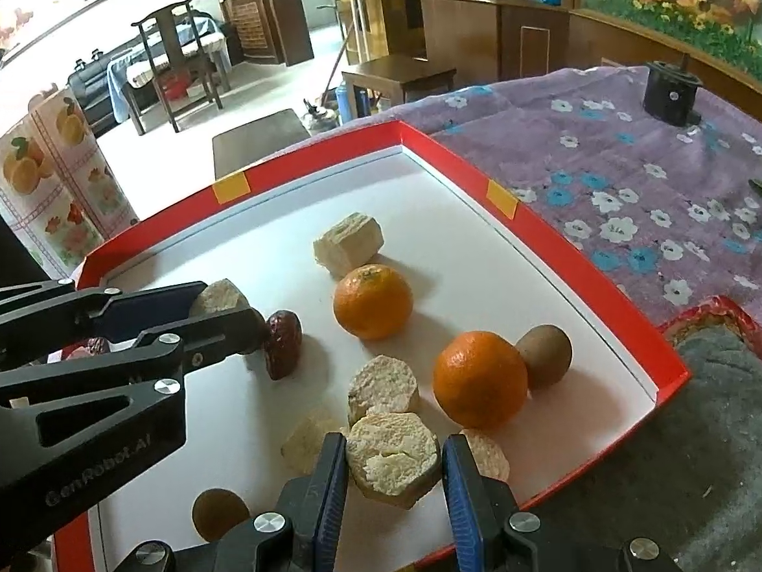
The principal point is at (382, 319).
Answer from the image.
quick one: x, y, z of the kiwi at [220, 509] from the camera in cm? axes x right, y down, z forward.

(-5.9, 5.7, 12.3)

